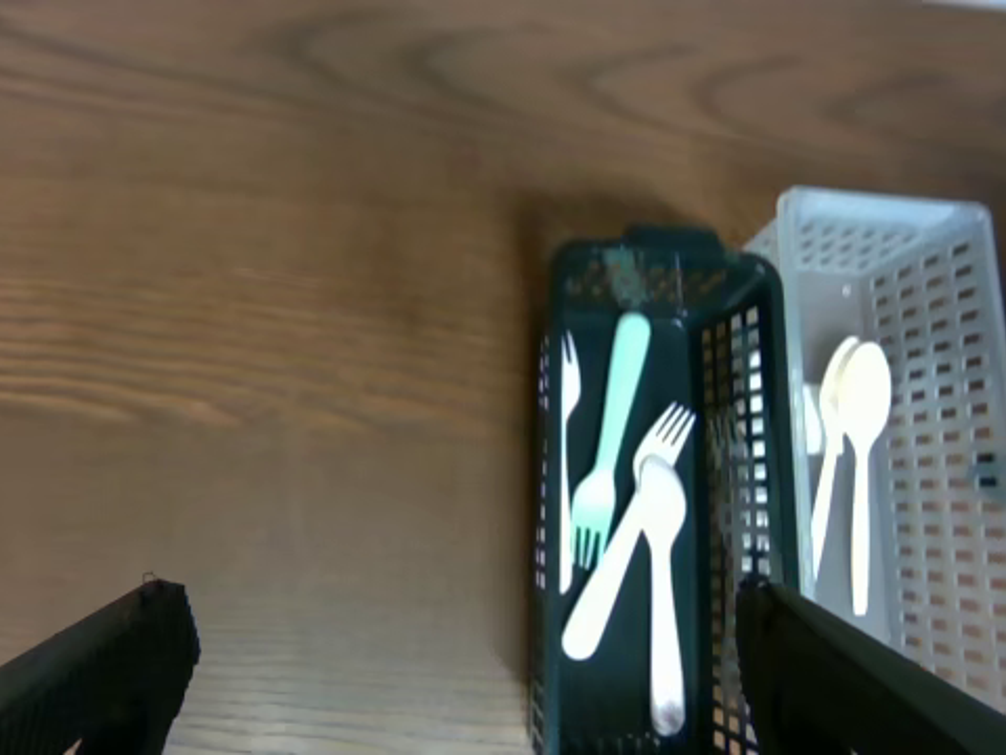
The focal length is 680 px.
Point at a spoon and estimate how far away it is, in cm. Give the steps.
Position in the image: (864, 380)
Endpoints: (864, 342), (864, 613)
Size in pixels = 613 - 342 = 271 px
True size ≈ 17.0 cm
Depth = focal length × true size / size in pixels = 680 × 17.0 / 271 = 42.7 cm
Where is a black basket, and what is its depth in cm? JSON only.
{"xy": [665, 273], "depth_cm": 37.5}
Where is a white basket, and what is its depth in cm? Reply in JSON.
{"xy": [883, 259], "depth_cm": 43.5}
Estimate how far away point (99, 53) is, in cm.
42.4
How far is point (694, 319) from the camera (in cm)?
42.6
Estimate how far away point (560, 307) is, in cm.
34.5
